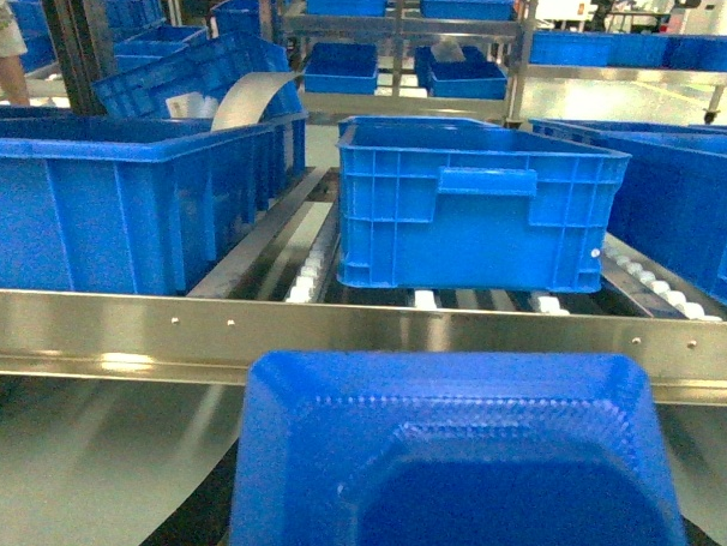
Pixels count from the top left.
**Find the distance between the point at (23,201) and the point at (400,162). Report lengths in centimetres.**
36.9

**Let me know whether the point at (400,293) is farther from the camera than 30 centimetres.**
yes

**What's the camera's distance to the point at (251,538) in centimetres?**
6.9

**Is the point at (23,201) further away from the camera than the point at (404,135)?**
no

